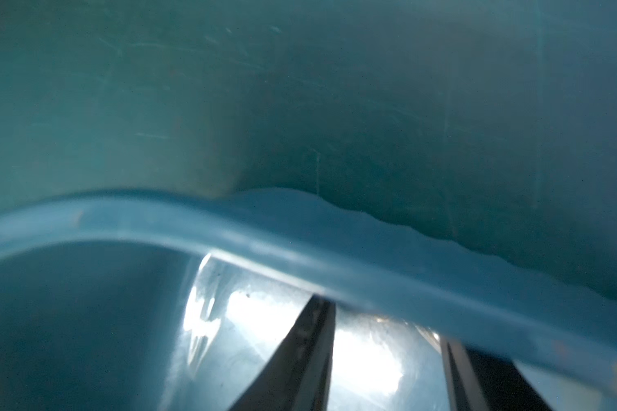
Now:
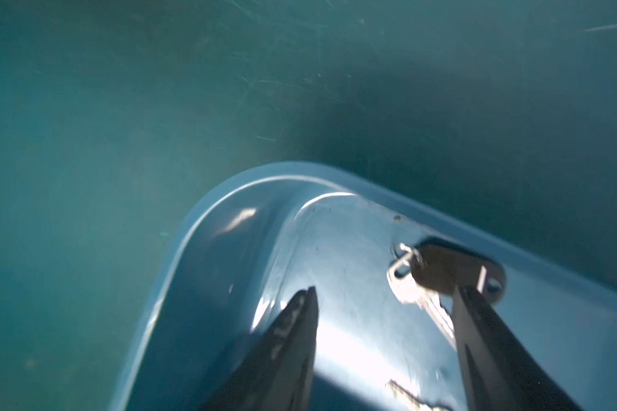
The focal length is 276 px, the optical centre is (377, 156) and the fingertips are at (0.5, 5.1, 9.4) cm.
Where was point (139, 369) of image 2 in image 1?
out of view
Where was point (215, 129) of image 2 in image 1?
[65, 127]
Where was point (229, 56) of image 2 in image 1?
[76, 7]
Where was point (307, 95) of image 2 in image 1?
[211, 63]
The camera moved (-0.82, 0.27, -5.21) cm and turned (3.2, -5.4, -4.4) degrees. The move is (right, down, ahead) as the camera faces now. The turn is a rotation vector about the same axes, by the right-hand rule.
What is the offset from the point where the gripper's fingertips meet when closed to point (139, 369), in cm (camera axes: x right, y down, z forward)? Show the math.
Same point in image 1: out of view, so can't triangulate
Depth ≈ 9.8 cm
Right of the camera ≈ -8.5 cm
Down from the camera ≈ 7.1 cm
Offset = (right, down, depth) − fingertips = (-8.5, 7.1, 9.8) − (0.5, 5.1, 9.4) = (-9.0, 2.0, 0.4) cm
Would the fingertips close on that exact spot? no
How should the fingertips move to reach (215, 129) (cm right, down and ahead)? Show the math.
Same point in image 1: (65, 127)
Lens distortion: small
Corrected for the turn = (65, 127) rotated by (-3.2, 5.4, 4.4) degrees = (122, 124)
Shift in x = 122 − 215 = -93 px
Pixels from centre = 122 − 377 = -255 px
Depth = (focal length × move right − pixels from centre × move ahead) / shift = (276 × (-0.82) − (-255) × (-5.21)) / (-93) = (-226.32 − 1328.55) / (-93) = -1554.87 / (-93) = 16.7 cm
Right of the camera = (x − centre x) × depth / focal length = (215 − 377) × 16.7 / 276 = -9.8 cm
Down from the camera = (y − centre y) × depth / focal length = (129 − 156) × 16.7 / 276 = -1.6 cm
Offset = (right, down, depth) − fingertips = (-9.8, -1.6, 16.7) − (0.5, 5.1, 9.4) = (-10.3, -6.7, 7.3) cm
Would the fingertips close on that exact spot? no
